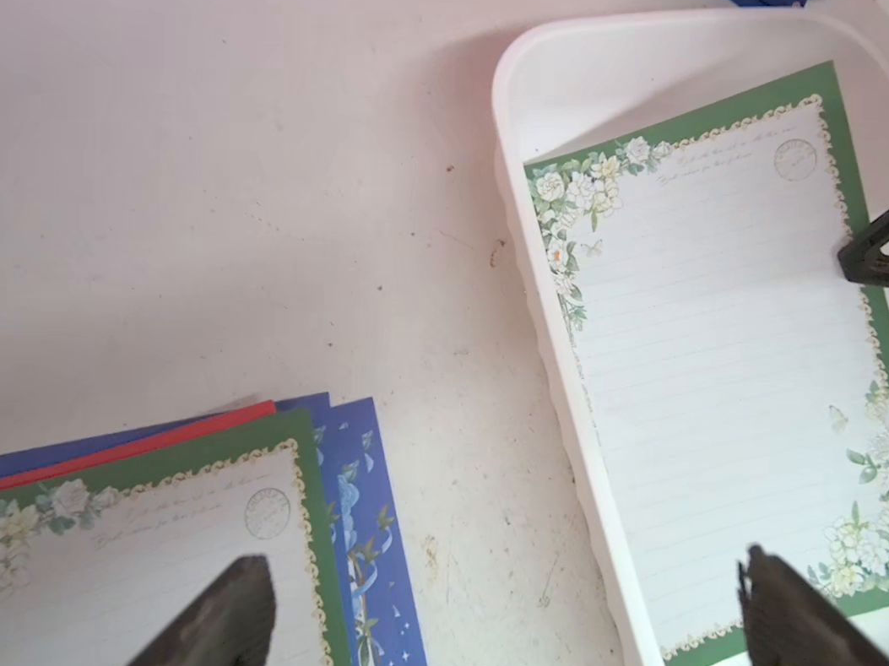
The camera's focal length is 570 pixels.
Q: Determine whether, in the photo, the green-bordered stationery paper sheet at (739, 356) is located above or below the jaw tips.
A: The green-bordered stationery paper sheet at (739, 356) appears above the jaw tips in the photo.
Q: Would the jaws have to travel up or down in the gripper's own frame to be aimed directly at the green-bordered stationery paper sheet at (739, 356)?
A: Move the gripper down.
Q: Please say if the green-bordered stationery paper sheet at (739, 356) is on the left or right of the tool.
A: Pretty sure it's right.
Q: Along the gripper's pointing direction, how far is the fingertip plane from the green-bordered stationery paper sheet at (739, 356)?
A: I'd say 7.9 inches.
